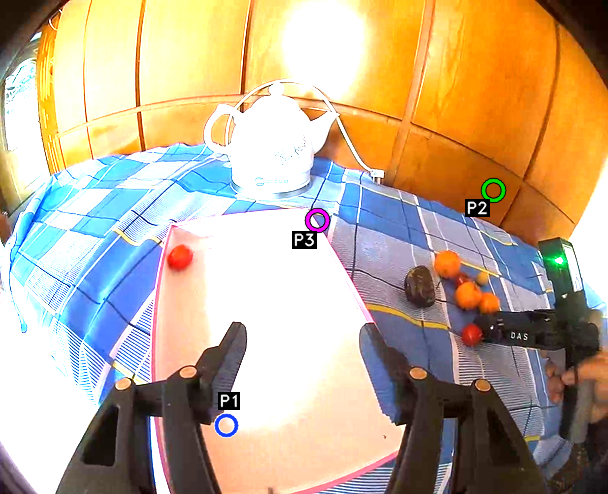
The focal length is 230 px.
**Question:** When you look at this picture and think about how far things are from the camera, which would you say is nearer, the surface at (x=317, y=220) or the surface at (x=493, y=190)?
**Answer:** The surface at (x=317, y=220) is nearer the lens.

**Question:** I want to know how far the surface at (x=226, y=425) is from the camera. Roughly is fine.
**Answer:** 0.14 meters or so.

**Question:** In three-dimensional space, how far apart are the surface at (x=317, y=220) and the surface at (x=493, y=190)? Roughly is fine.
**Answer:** Around 0.51 meters, point to point.

